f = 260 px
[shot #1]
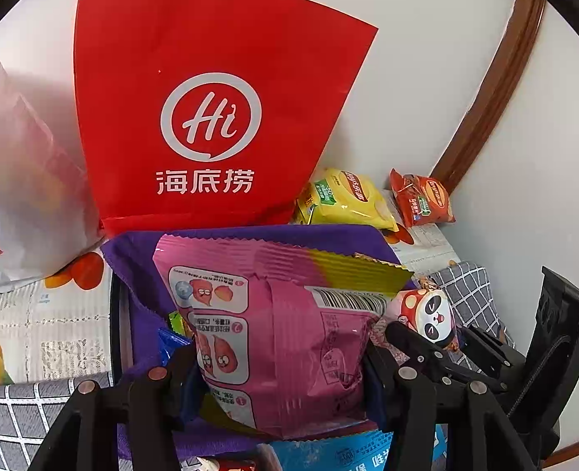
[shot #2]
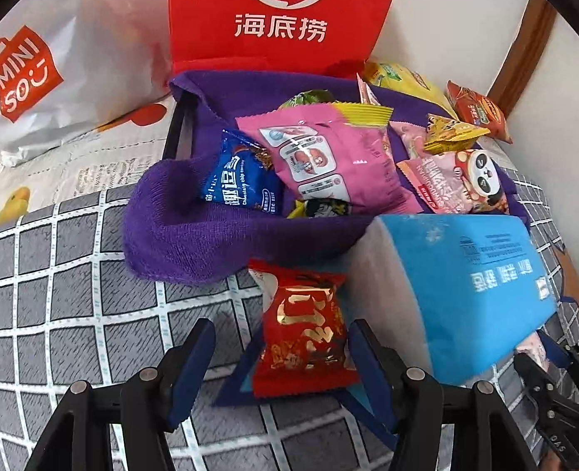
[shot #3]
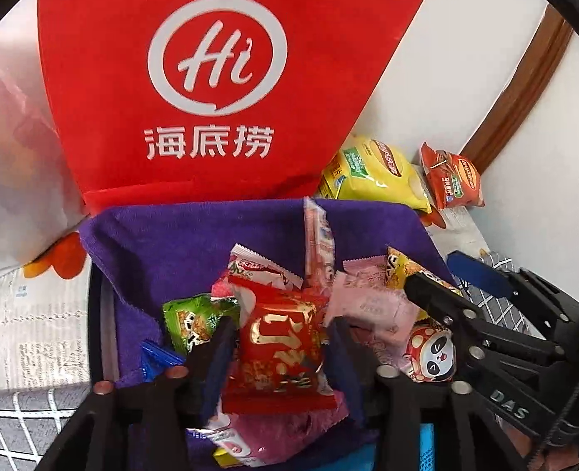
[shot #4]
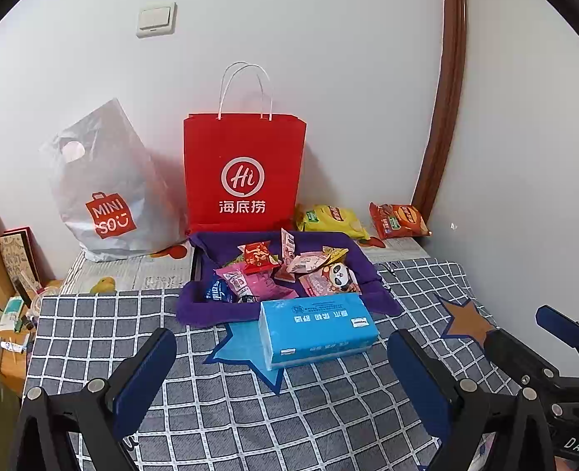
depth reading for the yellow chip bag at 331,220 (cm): 62.5
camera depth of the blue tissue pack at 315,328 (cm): 32.1
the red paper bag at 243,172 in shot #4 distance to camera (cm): 48.7
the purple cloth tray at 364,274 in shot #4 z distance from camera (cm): 47.5
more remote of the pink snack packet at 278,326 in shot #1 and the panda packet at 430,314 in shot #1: panda packet
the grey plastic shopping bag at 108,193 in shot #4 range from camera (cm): 37.6
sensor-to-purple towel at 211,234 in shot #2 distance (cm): 11.4
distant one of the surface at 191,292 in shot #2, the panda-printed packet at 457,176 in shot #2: panda-printed packet at 457,176 in shot #2
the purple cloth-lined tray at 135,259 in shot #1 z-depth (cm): 22.7
